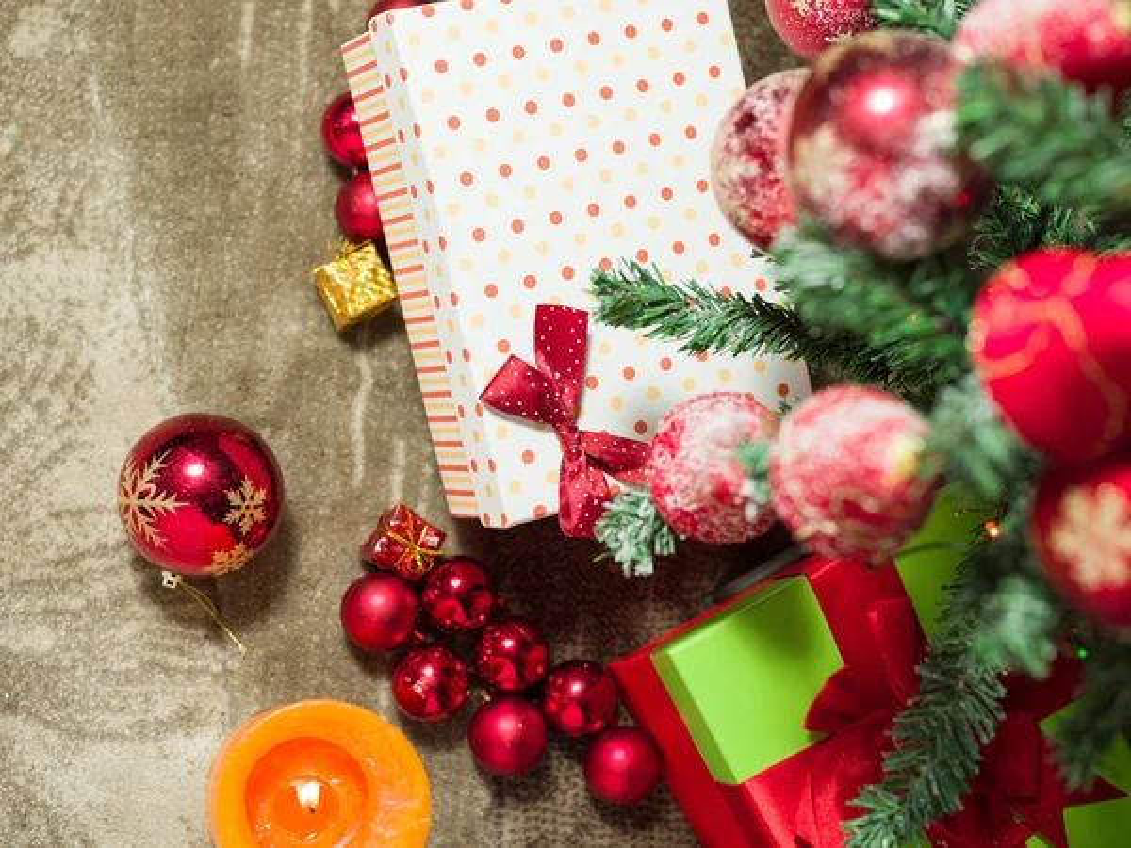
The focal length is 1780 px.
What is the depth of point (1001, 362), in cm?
46.8
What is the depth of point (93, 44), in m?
0.764
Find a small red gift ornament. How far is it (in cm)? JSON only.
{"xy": [404, 543], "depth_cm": 75.2}
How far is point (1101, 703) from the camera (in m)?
0.497
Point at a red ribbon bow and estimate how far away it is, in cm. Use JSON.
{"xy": [560, 413], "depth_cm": 69.8}
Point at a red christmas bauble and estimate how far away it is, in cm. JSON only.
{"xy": [883, 147], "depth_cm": 48.2}
